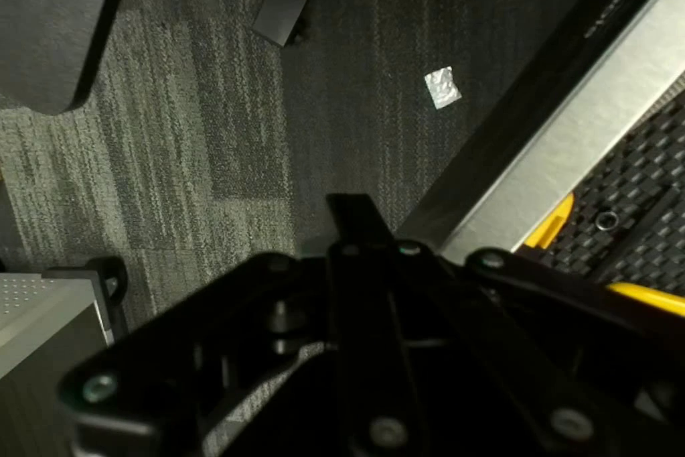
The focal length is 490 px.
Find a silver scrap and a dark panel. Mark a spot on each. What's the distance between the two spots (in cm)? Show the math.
Silver scrap: pixel (442, 88), depth ≈ 85.4 cm
Dark panel: pixel (4, 35), depth ≈ 24.9 cm
Gap in the image plane ≈ 44.0 cm
Depth gap = 85.4 - 24.9 = 60.5 cm
Distance = √(gap in the image plane² + depth gap²) = √(44.0² + 60.5²) = 74.8 cm
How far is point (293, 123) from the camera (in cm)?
94.4
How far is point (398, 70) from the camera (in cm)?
86.1
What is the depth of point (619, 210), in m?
0.171
